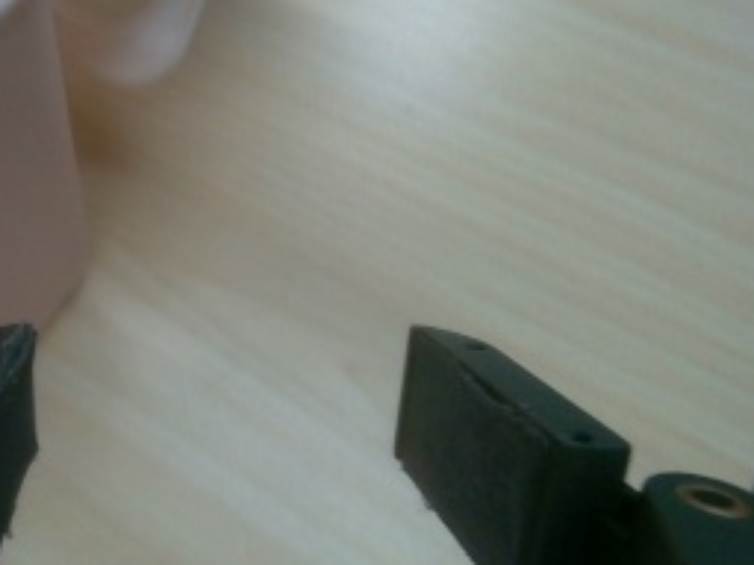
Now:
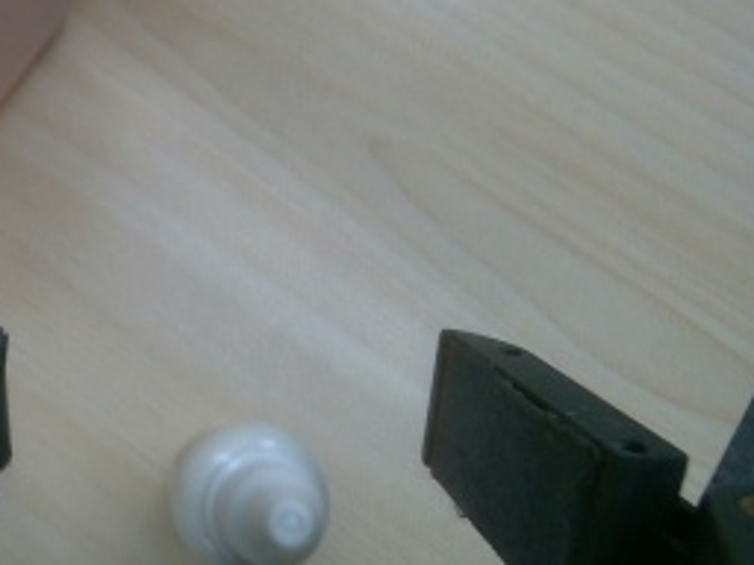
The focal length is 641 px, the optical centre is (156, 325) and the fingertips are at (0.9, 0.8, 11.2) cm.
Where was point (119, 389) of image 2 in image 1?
out of view
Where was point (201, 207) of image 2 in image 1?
[205, 429]
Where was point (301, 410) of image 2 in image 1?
out of view
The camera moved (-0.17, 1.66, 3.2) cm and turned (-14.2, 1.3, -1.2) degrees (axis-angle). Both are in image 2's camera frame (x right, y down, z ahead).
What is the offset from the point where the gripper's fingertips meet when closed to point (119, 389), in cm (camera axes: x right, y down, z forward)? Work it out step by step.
In image 1: out of view, so can't triangulate
Estimated depth ≈ 18.4 cm
Right of the camera = (x - centre x) × depth / focal length = (119 - 156) × 18.4 / 641 = -1.1 cm
Down from the camera = (y - centre y) × depth / focal length = (389 - 325) × 18.4 / 641 = 1.8 cm
From the fingertips = (right, down, depth) - fingertips = (-1.1, 1.8, 18.4) - (0.9, 0.8, 11.2) = (-2.0, 1.0, 7.2) cm
Between the fingers? no
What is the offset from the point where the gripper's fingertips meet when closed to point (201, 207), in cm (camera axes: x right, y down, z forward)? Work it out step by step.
In image 1: (205, 429)
Lens distortion: small
With the camera's turn undone = (205, 429) rotated by (14.2, -1.3, 1.2) degrees = (189, 270)
Shift in y = 270 - 207 = 63 px
Pixels from centre = 270 - 325 = -55 px
Depth = (focal length × move down - pixels from centre × move ahead) / shift = (641 × 1.66 - (-55) × 3.2) / 63 = (1064.06 - (-176)) / 63 = 1240.06 / 63 = 19.7 cm
Right of the camera = (x - centre x) × depth / focal length = (201 - 156) × 19.7 / 641 = 1.4 cm
Down from the camera = (y - centre y) × depth / focal length = (207 - 325) × 19.7 / 641 = -3.6 cm
From the fingertips = (right, down, depth) - fingertips = (1.4, -3.6, 19.7) - (0.9, 0.8, 11.2) = (0.5, -4.4, 8.5) cm
Between the fingers? no
